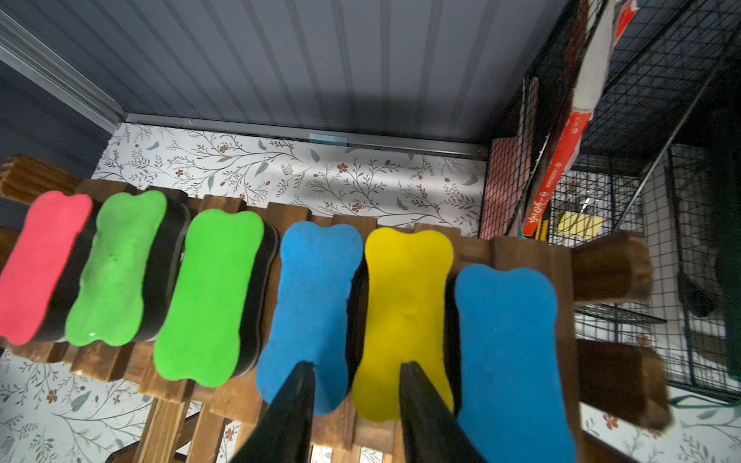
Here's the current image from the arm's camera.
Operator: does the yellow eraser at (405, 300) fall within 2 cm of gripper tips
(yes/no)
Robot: No.
